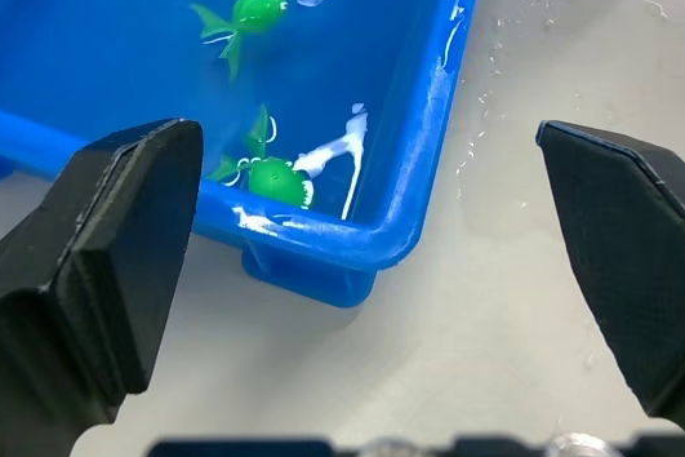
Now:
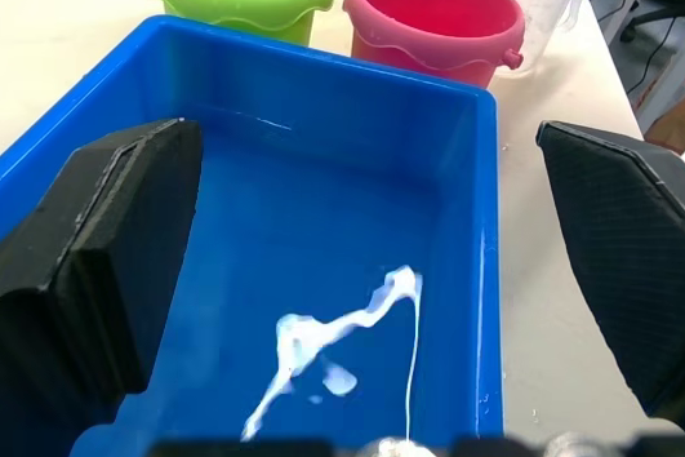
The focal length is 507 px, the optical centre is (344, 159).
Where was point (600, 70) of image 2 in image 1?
out of view
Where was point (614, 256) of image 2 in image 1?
on the gripper
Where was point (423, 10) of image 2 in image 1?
out of view
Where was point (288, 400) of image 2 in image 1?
[329, 3]
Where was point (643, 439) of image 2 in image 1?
on the gripper
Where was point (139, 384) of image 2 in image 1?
on the gripper
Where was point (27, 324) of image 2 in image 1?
on the gripper
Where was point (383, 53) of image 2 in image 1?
out of view
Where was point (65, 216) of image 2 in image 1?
on the gripper
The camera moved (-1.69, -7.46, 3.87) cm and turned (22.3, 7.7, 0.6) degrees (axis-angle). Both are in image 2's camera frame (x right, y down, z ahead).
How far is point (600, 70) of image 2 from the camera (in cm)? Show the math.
Same point in image 1: out of view, so can't triangulate
Depth by eye: about 47.8 cm
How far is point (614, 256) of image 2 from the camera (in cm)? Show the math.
Same point in image 1: it moves with the camera, so can't triangulate
Depth by eye: about 7.5 cm
